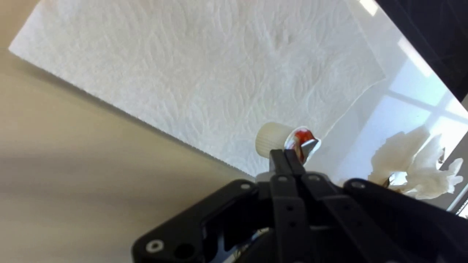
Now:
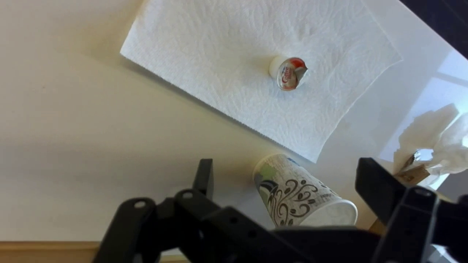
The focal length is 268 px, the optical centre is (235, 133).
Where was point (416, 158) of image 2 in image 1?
[391, 182]
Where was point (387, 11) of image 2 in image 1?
[371, 22]
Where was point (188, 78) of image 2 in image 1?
[128, 92]
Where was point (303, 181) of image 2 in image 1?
hidden
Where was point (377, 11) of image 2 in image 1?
[361, 21]
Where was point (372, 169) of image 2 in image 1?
on the gripper
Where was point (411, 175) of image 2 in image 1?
hidden
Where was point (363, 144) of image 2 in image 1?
[340, 170]
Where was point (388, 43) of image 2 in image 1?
[373, 58]
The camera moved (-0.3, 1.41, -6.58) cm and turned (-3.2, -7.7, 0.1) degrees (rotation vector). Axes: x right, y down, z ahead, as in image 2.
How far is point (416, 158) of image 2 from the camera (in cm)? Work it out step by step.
Same point in image 1: (391, 182)
Lens distortion: small
Without the rotation = (391, 182) rotated by (3.2, 7.7, -0.1) degrees = (442, 170)
Disparity in x = 442 - 416 = 26 px
Pixels from centre = 442 - 235 = 207 px
Depth = (focal length × move right - pixels from centre × move ahead) / disparity = (268 × (-0.3) - 207 × (-6.58)) / 26 = (-80.4 - (-1362.06)) / 26 = 1281.66 / 26 = 49.3 cm
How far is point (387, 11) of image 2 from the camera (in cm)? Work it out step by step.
Same point in image 1: (371, 22)
Lens distortion: small
Without the rotation = (371, 22) rotated by (3.2, 7.7, -0.1) degrees = (424, -7)
Disparity in x = 424 - 387 = 37 px
Pixels from centre = 424 - 235 = 189 px
Depth = (focal length × move right - pixels from centre × move ahead) / disparity = (268 × (-0.3) - 189 × (-6.58)) / 37 = (-80.4 - (-1243.62)) / 37 = 1163.22 / 37 = 31.4 cm
